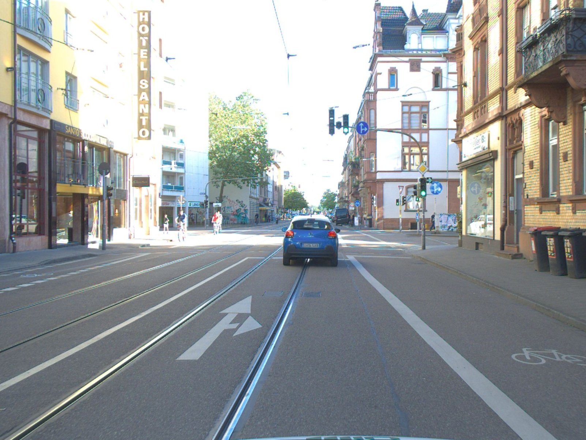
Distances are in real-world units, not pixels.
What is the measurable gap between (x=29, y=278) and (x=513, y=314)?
11.9 metres

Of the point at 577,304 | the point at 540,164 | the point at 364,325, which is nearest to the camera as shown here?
the point at 364,325

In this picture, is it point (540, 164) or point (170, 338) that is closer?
point (170, 338)

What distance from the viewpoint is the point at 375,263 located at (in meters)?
18.9

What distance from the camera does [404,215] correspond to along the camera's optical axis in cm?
5940

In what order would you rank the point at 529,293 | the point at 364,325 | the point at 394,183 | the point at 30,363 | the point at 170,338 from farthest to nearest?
the point at 394,183
the point at 529,293
the point at 364,325
the point at 170,338
the point at 30,363

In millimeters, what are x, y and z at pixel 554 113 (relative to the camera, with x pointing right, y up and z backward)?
(7266, 2816, -16068)

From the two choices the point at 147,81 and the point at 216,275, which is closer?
the point at 216,275

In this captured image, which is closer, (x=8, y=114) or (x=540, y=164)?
(x=540, y=164)

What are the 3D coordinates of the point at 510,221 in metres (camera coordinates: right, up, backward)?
(7.32, -0.05, -19.62)

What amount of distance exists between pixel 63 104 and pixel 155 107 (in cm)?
1516

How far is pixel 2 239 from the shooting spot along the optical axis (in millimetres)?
22389

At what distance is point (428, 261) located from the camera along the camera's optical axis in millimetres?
20142

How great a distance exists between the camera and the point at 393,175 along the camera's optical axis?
195 feet

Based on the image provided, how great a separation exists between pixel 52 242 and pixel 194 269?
454 inches

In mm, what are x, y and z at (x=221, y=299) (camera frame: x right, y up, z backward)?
(-1295, -1370, -10862)

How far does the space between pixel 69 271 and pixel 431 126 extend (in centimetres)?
4785

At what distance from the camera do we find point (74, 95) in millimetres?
28537

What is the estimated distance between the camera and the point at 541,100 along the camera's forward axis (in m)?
14.8

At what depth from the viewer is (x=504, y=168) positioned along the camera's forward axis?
65.0ft

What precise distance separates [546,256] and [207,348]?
10.5 metres

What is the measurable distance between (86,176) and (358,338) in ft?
78.0

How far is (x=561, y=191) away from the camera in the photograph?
50.3 feet
